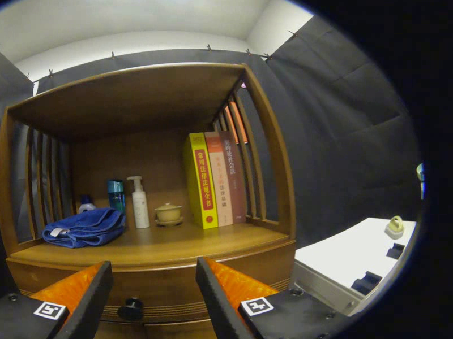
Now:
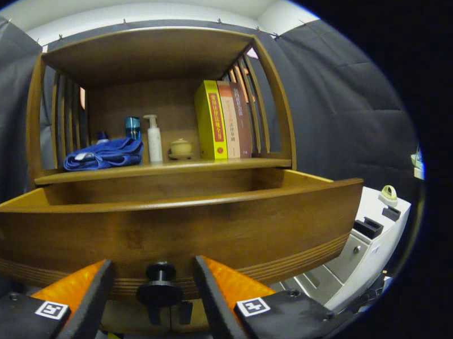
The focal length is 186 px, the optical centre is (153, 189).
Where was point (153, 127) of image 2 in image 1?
[138, 190]
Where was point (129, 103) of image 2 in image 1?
[113, 160]
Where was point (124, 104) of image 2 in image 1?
[108, 161]
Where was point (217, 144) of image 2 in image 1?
[205, 212]
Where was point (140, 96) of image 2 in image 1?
[124, 152]
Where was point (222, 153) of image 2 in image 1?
[212, 223]
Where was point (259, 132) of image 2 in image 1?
[253, 190]
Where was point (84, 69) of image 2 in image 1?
[59, 123]
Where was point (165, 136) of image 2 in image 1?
[151, 199]
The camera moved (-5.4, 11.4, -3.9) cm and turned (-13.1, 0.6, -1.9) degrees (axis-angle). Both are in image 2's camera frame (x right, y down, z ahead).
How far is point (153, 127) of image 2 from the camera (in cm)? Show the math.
In image 1: (138, 190)
Lens distortion: too large to triangulate
Estimated depth ≈ 60.7 cm
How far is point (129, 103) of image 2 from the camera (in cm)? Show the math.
In image 1: (113, 160)
Lens distortion: too large to triangulate
Estimated depth ≈ 63.7 cm
